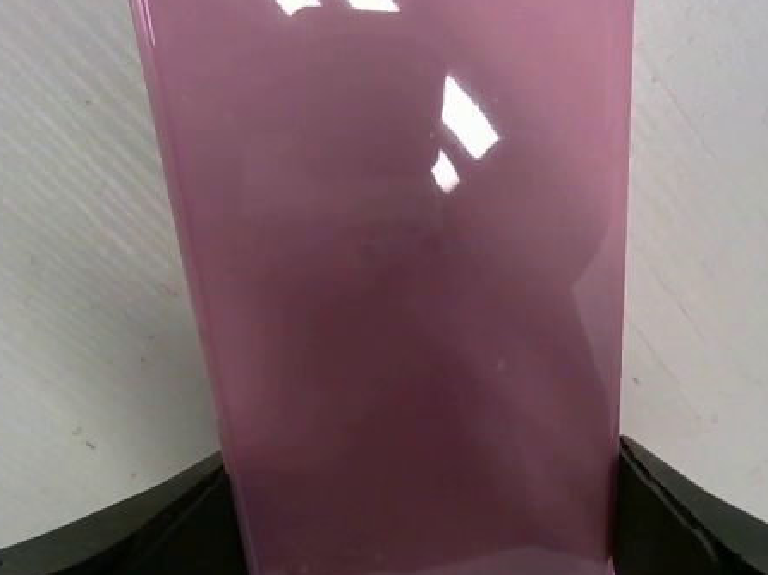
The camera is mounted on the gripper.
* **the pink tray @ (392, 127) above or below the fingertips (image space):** above
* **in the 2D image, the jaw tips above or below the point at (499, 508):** above
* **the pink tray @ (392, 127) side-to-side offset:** left 0.5 centimeters
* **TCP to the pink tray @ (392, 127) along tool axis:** 0.9 centimeters
